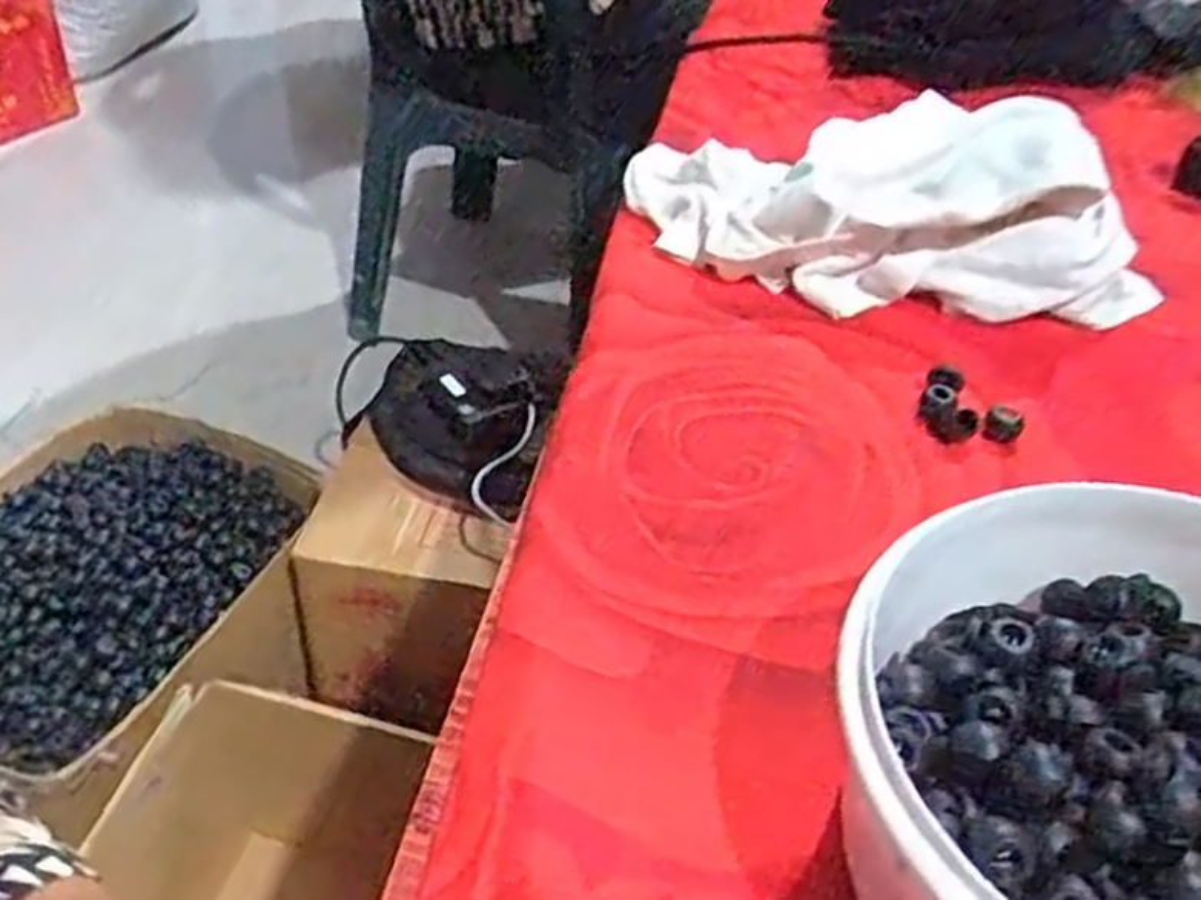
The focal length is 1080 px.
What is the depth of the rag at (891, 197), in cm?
53.2
